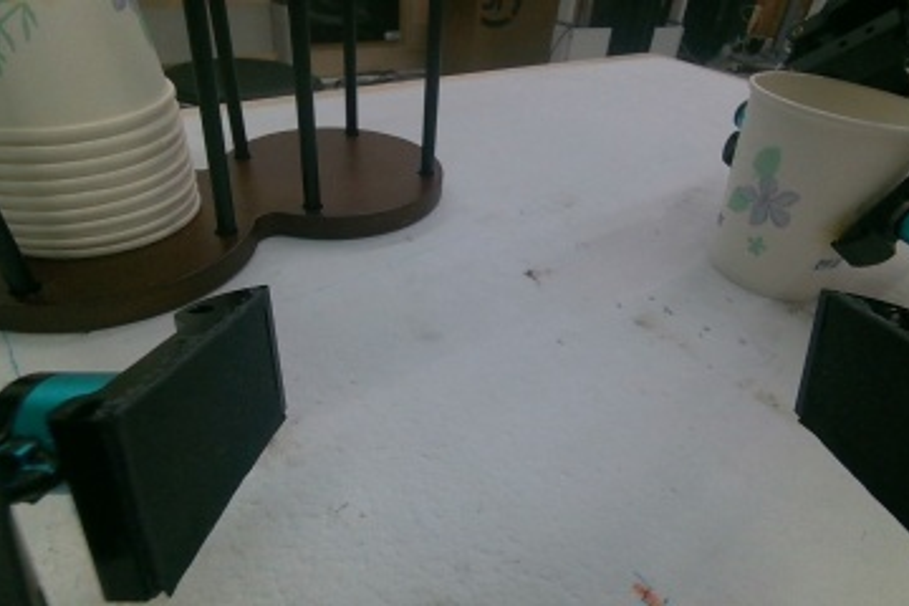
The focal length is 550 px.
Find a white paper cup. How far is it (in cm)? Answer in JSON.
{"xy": [837, 137], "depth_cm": 19.4}
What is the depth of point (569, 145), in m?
0.370
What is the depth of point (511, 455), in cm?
15.6
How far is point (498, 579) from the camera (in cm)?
12.7
